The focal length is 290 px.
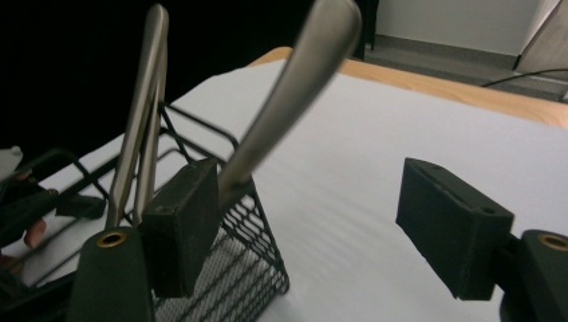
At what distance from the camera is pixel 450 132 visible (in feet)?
1.04

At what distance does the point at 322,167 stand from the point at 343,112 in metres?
0.10

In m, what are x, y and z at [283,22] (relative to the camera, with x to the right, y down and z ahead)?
(-0.001, -0.720, 1.510)

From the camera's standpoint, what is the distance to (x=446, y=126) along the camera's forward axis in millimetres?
324

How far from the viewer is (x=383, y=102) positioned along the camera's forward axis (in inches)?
14.87

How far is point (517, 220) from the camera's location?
0.758 ft

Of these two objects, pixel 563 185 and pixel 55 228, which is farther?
pixel 55 228

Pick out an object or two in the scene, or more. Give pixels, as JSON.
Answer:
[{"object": "slanting metal handle", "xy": [295, 86]}, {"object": "caddy", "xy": [228, 235]}]

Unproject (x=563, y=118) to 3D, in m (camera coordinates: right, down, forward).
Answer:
(0.314, -0.047, 0.326)

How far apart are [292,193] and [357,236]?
78mm

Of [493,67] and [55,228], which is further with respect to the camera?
[493,67]

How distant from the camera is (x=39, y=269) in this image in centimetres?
28.1

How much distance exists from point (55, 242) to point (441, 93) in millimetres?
498

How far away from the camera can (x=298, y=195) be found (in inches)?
11.51

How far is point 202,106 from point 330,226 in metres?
0.29

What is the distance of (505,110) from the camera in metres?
0.35

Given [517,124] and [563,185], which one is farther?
[517,124]

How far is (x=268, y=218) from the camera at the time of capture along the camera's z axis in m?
0.28
